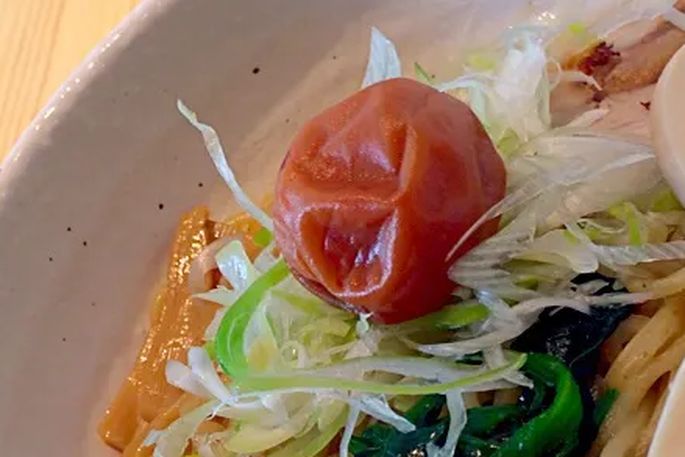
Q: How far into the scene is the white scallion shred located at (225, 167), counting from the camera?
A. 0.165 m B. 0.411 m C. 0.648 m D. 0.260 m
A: D. 0.260 m
